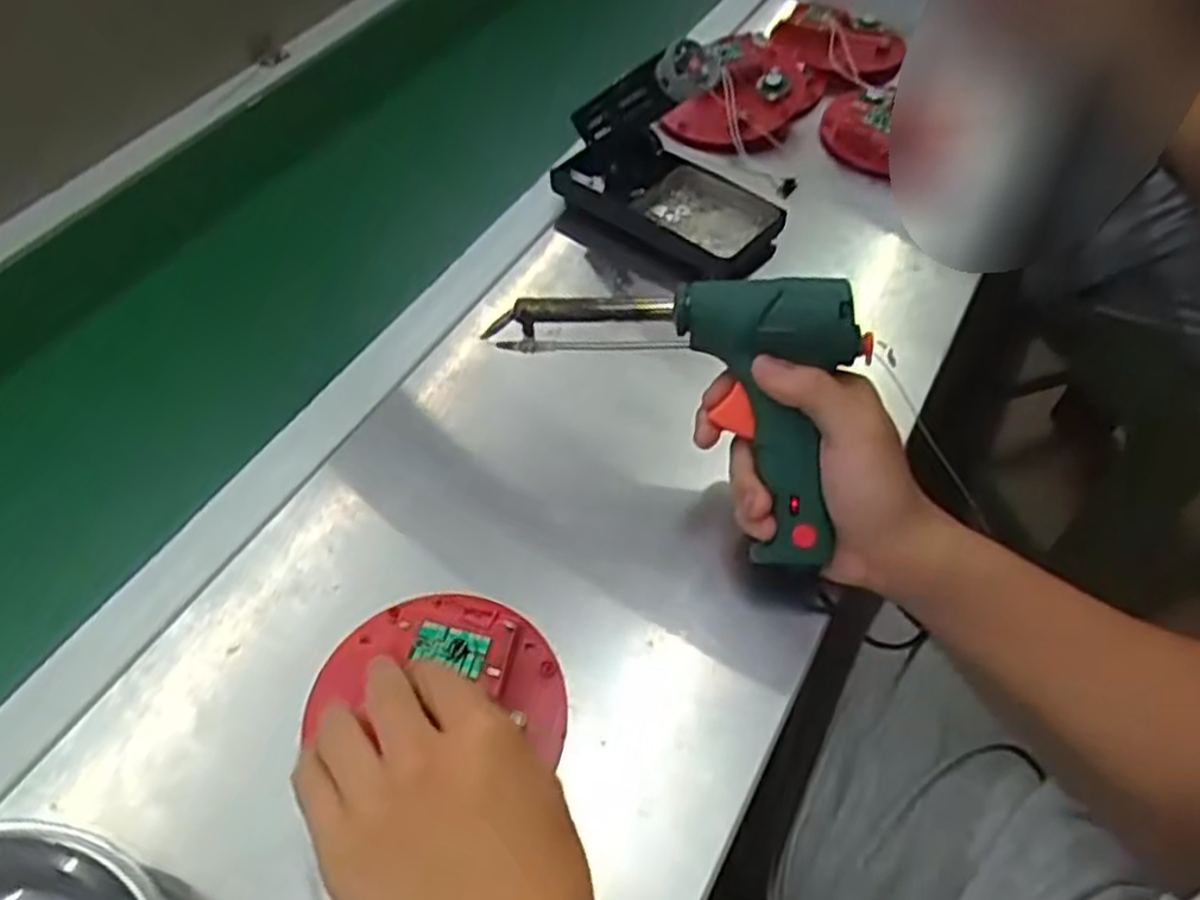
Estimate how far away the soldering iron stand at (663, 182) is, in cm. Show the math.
Endpoints: (614, 82), (743, 278)
Actual span: about 16.5 cm
Span in pixels = sqrt((743 - 614)^2 + (278 - 82)^2) = 235 px
Focal length: about 830 px
Distance = focal length * actual span / span in pixels = 830 * 16.5 / 235 = 58.3 cm
